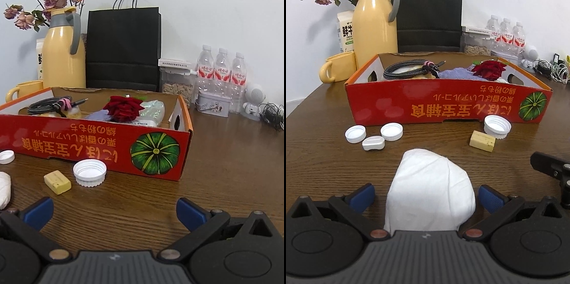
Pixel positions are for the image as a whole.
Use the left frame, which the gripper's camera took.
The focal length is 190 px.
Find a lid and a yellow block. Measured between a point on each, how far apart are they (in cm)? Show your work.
Lid: pixel (89, 173), depth ≈ 22.1 cm
Yellow block: pixel (57, 182), depth ≈ 21.0 cm
Difference in the image plane ≈ 3.8 cm
Depth difference = 22.1 - 21.0 = 1.1 cm
Total distance = √(difference in the image plane² + depth difference²) = √(3.8² + 1.1²) = 4.0 cm
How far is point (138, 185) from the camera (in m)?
0.227
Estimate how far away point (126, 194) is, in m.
0.212
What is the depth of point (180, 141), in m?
0.204
